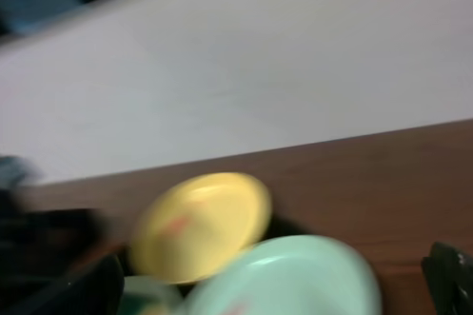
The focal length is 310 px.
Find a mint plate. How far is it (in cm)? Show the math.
Position in the image: (291, 282)
Endpoints: (202, 284), (378, 284)
Span in the image = 378 − 202 = 176 px
True span ≈ 18.2 cm
Distance from the camera = focal length × true span / span in the image = 310 × 18.2 / 176 = 32.1 cm
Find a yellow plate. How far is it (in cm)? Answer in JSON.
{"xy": [202, 224], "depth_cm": 43.5}
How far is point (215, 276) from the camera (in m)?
0.34
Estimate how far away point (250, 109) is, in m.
0.62
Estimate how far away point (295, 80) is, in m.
0.58
